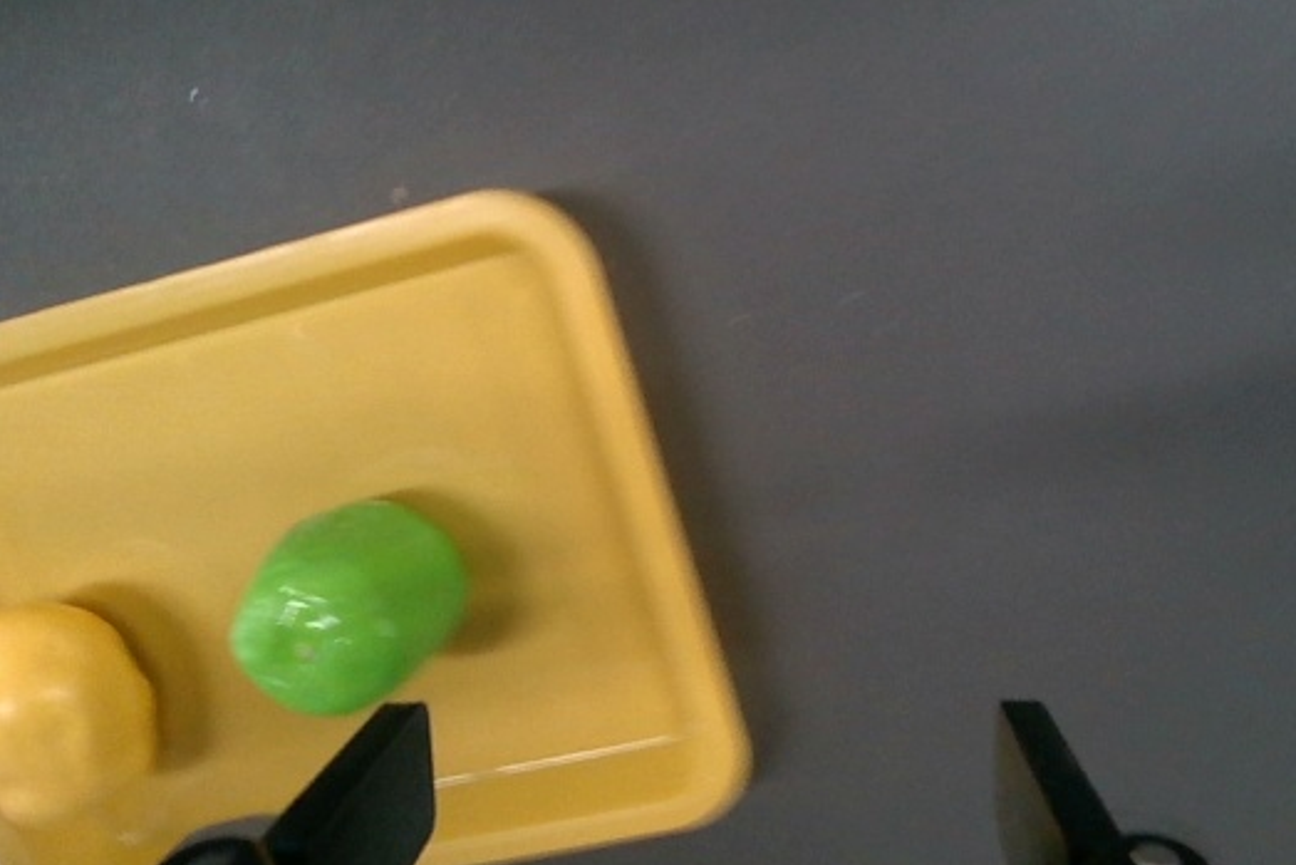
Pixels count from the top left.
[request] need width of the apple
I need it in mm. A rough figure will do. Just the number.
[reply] 79
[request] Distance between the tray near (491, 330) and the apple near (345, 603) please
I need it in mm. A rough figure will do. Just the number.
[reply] 109
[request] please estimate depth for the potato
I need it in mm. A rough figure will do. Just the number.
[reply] 359
